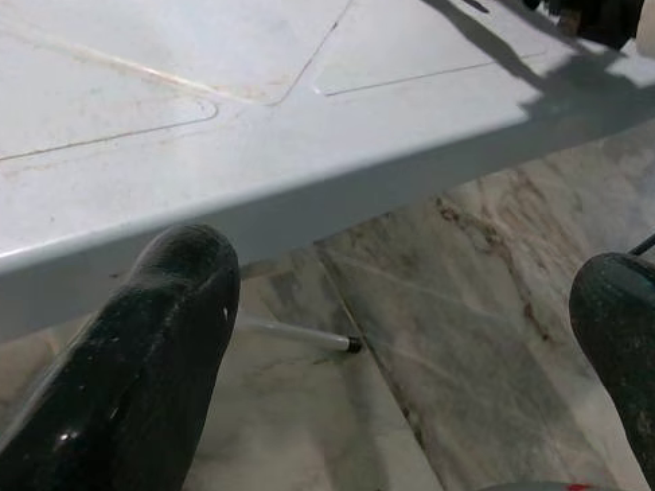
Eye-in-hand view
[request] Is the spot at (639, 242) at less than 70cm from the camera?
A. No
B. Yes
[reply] A.
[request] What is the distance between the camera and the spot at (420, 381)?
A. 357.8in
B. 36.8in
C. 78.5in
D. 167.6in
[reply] B.
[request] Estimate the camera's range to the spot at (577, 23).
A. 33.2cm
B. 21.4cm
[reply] B.
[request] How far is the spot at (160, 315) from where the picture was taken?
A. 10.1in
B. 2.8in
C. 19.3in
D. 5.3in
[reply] B.
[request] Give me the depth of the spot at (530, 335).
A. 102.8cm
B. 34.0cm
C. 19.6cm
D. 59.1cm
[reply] A.
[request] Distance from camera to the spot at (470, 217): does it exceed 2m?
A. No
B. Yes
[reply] A.
